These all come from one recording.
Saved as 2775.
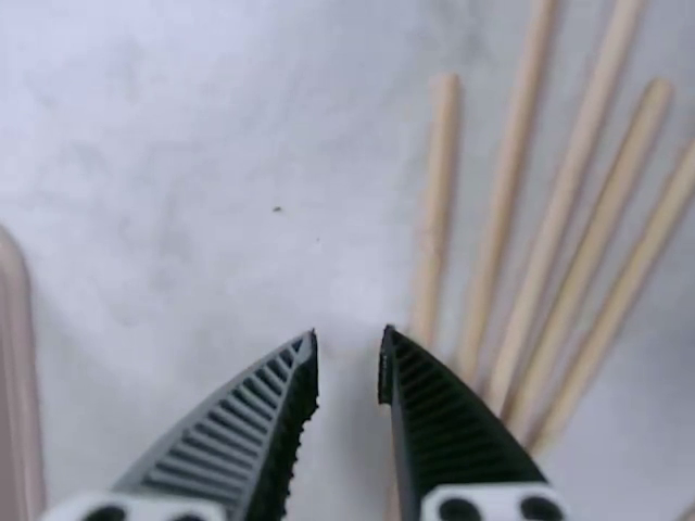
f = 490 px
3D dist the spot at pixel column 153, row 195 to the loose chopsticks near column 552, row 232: 4 in
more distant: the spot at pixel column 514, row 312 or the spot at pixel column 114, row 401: the spot at pixel column 114, row 401
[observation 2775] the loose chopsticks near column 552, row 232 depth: 5 in
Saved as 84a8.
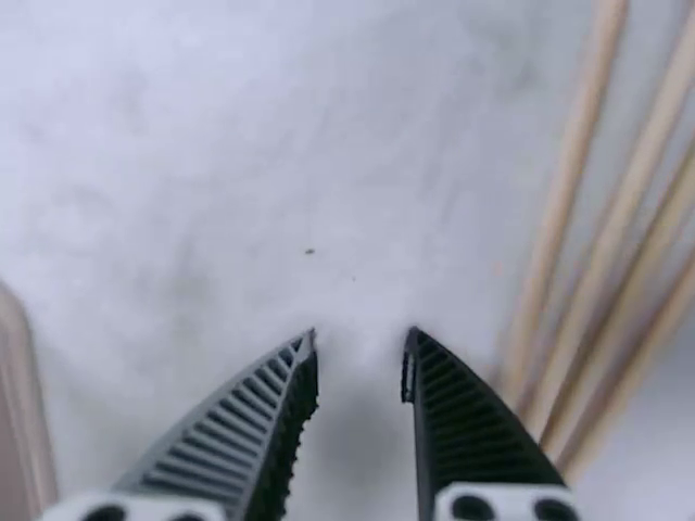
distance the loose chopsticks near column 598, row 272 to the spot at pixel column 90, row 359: 5 in
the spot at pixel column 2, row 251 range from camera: 5 in
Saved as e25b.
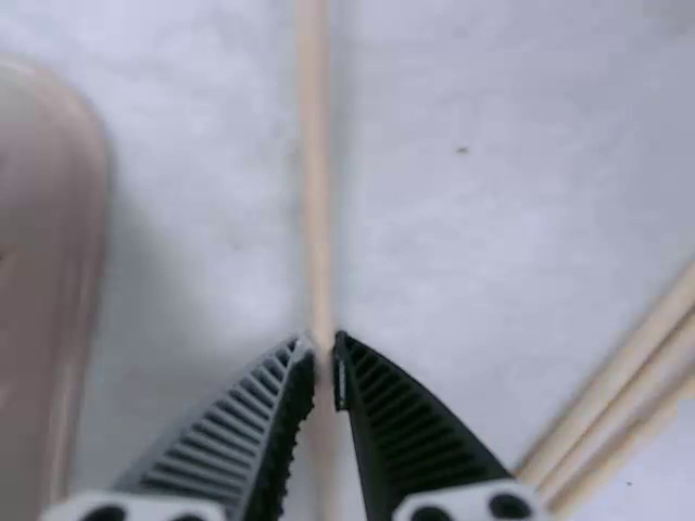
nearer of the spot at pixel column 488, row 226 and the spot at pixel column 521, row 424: the spot at pixel column 488, row 226
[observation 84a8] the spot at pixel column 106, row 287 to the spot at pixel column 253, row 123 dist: 2 in
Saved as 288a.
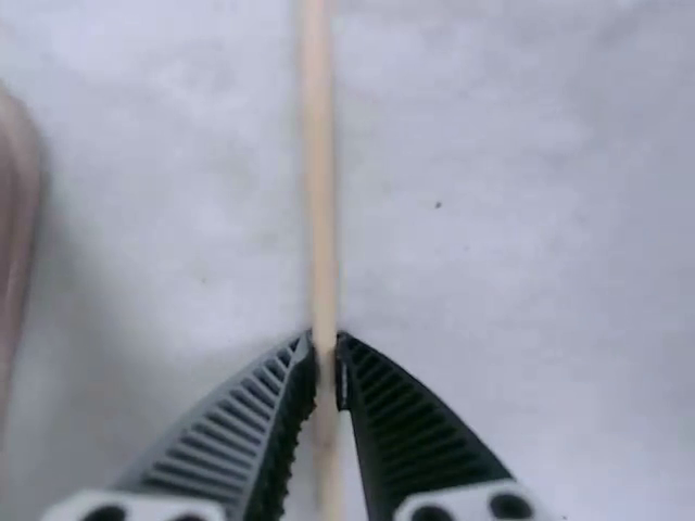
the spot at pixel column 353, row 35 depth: 4 in
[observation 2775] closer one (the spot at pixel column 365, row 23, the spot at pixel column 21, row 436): the spot at pixel column 365, row 23
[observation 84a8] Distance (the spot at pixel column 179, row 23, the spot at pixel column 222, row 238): 2 in
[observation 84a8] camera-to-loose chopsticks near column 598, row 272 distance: 5 in
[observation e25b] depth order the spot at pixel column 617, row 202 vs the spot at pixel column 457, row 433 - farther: the spot at pixel column 617, row 202
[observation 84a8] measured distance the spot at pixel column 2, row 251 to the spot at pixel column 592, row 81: 6 in
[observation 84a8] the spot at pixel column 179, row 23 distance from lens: 4 in
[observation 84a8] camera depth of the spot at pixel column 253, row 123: 4 in
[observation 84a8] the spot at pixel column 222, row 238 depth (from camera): 5 in
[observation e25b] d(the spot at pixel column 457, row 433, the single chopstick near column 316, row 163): 3 in
